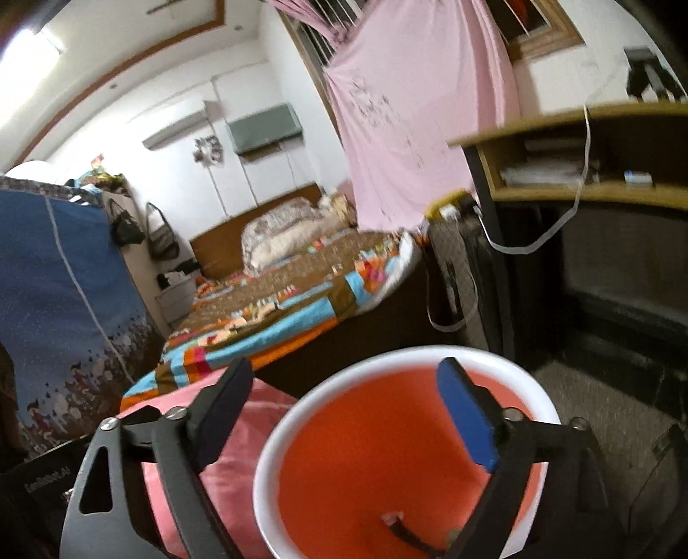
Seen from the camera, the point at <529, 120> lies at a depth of 0.29 m.
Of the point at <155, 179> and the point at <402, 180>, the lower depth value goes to the point at <402, 180>.
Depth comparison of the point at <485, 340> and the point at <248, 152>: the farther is the point at <248, 152>.
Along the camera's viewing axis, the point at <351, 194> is 2.10 m out.
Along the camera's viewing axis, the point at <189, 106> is 1.92 m out.
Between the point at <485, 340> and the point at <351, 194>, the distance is 1.71 m.
